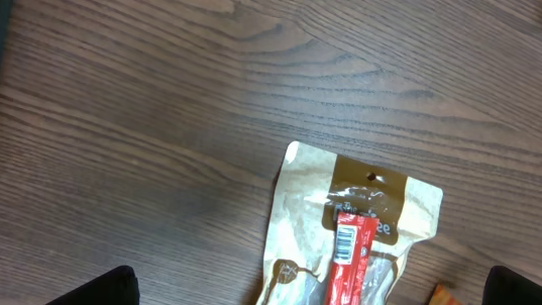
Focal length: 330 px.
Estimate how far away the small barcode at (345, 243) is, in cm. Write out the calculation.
Actual span ≈ 3.2 cm
Edge pixels: (343, 264), (347, 226)
Apparent span = √((347 - 343)² + (264 - 226)²) = 38 px
Distance from the camera = focal length × actual span / apparent span = 330 × 3.2 / 38 = 27.8 cm
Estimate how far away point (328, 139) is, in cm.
28.6
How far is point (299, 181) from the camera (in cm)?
27.7
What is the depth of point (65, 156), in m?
0.254
